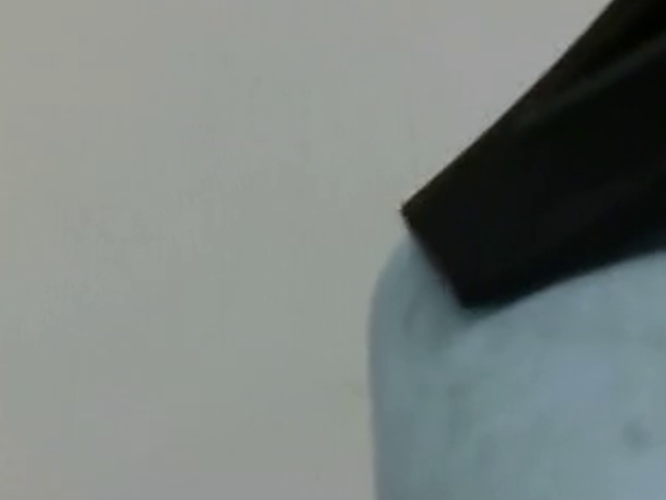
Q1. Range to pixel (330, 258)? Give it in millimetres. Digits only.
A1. 432

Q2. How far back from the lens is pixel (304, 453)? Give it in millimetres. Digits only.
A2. 439

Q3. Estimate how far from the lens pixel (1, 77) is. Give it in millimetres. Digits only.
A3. 394

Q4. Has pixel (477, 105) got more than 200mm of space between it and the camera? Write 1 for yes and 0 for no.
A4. 1

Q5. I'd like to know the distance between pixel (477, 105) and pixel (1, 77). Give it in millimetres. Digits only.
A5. 154

